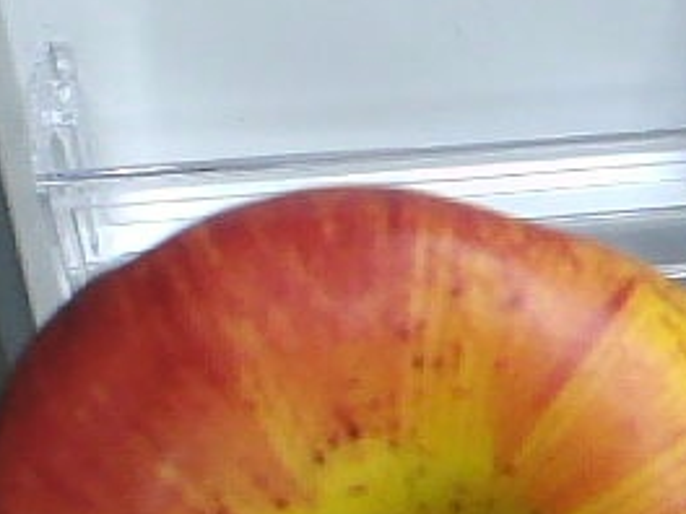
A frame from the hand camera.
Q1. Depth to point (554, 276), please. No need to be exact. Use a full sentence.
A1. Point (554, 276) appears at a camera distance of 90 mm.

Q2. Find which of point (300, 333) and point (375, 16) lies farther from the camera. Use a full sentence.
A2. Of point (300, 333) and point (375, 16), the more distant from the viewpoint is point (375, 16).

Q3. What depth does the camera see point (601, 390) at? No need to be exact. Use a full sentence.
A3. The distance between the lens and point (601, 390) is 87 mm.

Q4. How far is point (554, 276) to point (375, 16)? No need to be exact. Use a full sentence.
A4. Point (375, 16) lies at a distance from point (554, 276) of about 413 mm.

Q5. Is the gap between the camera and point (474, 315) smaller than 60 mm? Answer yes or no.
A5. No.

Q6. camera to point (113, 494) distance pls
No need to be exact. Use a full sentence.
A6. The camera sees point (113, 494) at a depth of 87 mm.

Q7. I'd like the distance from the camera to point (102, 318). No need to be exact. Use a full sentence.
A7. The distance from the camera to point (102, 318) is 92 mm.

